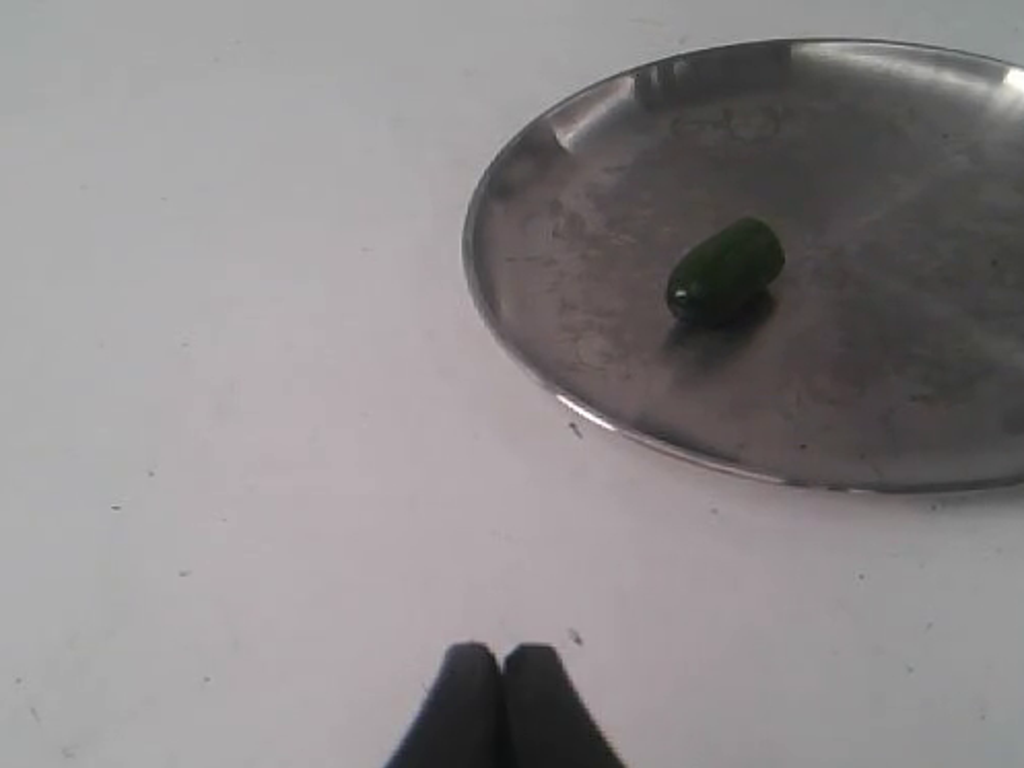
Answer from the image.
Input: length the vegetable please
Give it in mm. Answer in JSON.
Output: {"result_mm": 45}
Input: How wide does the vegetable measure? Give it in mm. Answer in JSON.
Output: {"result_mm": 24}
